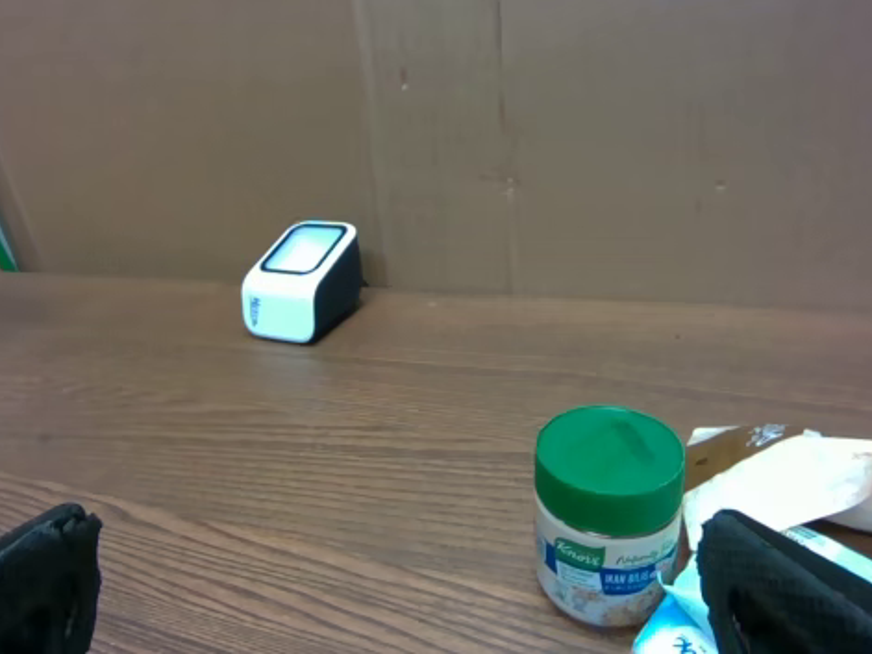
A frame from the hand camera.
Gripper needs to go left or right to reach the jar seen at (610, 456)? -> Going by the photo, right.
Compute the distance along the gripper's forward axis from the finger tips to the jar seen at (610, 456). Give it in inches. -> Looks like 5.7 inches.
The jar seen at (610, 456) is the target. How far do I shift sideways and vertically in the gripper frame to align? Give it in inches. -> Move the gripper 3.4 inches right and 3.7 inches down.
